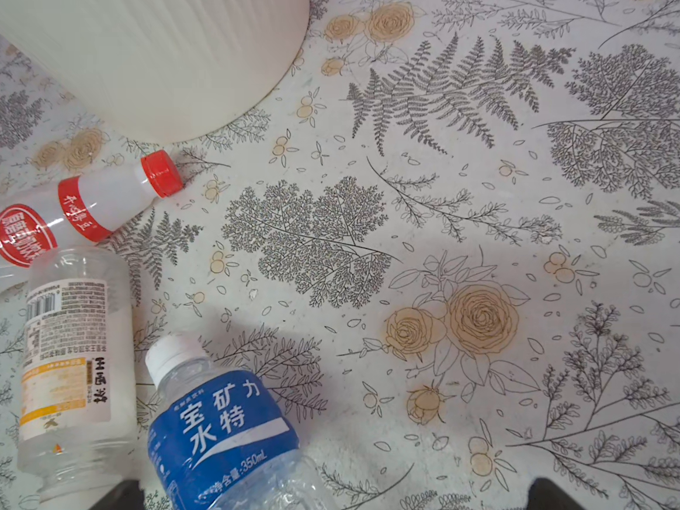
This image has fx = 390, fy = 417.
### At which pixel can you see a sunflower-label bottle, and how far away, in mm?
I can't tell, because I don't see any sunflower-label bottle.

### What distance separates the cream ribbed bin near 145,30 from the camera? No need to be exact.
Roughly 246 millimetres

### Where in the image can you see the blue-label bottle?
229,443

